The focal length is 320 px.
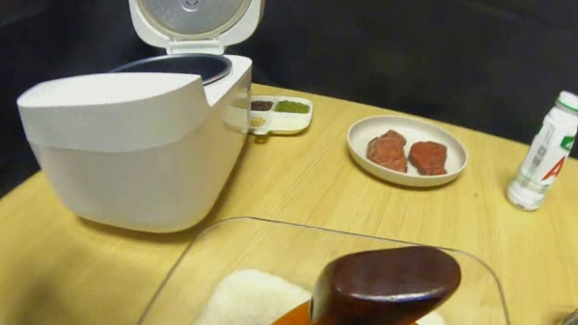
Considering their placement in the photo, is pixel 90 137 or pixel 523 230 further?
pixel 523 230

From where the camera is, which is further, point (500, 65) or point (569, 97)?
point (500, 65)

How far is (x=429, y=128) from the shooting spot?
0.513 meters

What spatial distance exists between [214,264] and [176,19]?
400 mm

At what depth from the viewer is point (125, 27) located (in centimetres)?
91.6

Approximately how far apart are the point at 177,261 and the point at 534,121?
2.475 ft

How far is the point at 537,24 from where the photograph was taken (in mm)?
428

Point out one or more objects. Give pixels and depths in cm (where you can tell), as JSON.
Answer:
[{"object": "wooden spoon", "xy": [382, 290], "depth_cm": 5.8}, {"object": "clear plastic box", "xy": [490, 304]}]

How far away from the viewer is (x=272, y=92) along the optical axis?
2.366ft

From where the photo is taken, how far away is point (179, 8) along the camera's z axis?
400 millimetres

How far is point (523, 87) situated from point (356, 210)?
1.717 ft

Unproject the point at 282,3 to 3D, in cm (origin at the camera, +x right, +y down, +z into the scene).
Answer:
(-3.2, -44.7, 67.7)

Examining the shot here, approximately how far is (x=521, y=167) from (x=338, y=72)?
506mm

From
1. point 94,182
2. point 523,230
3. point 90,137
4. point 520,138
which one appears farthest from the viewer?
point 520,138

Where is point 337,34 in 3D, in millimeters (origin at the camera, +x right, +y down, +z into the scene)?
(104, -346, 670)

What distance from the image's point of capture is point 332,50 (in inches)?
27.51

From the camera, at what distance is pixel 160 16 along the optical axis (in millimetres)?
412

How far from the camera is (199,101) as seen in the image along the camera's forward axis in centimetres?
25.4
